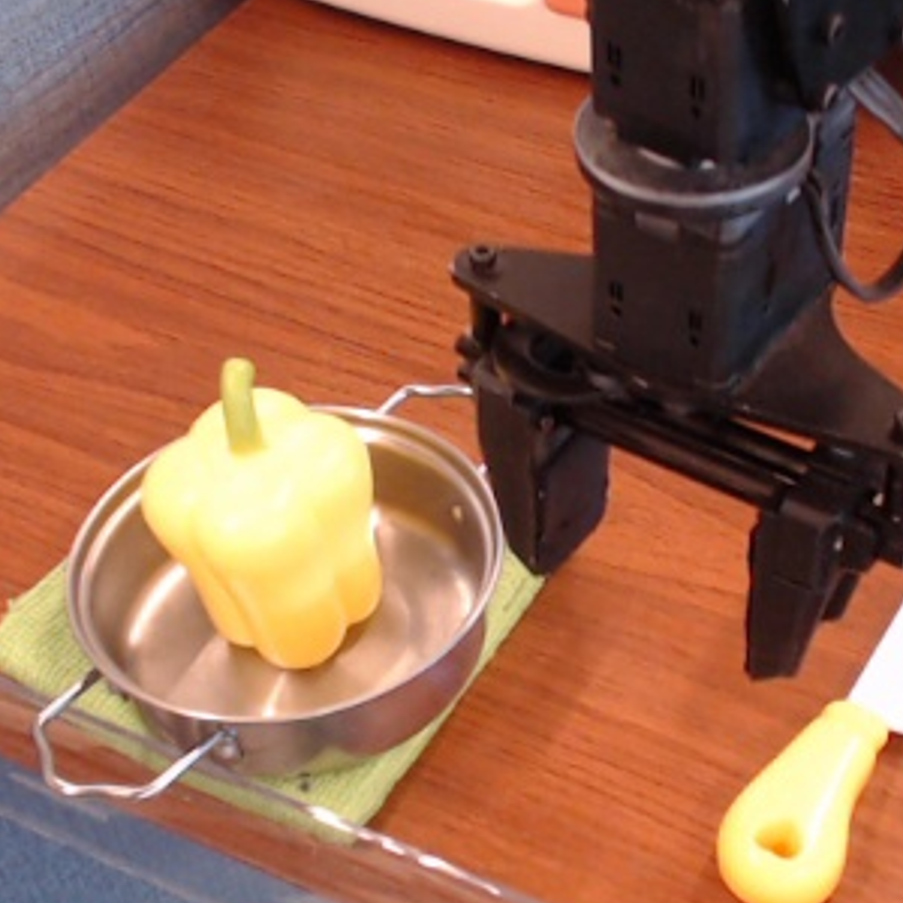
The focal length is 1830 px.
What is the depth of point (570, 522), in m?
0.387
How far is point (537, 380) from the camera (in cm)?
35.6
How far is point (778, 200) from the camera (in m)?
0.299
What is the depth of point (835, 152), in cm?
32.5
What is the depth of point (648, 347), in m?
0.327
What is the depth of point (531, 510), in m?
0.370
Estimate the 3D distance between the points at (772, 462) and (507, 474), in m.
0.058
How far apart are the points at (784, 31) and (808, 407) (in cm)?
6.8
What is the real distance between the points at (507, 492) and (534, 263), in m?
0.048
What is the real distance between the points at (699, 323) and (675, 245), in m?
0.015
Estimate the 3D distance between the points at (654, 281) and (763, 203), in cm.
2.8
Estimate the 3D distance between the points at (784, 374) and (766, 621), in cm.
4.9
